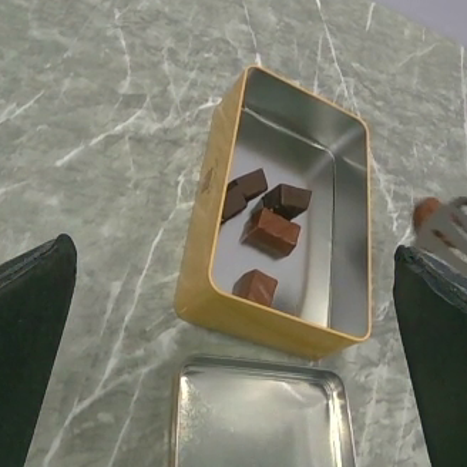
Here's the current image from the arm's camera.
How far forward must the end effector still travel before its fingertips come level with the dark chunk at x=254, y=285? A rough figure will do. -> roughly 10 centimetres
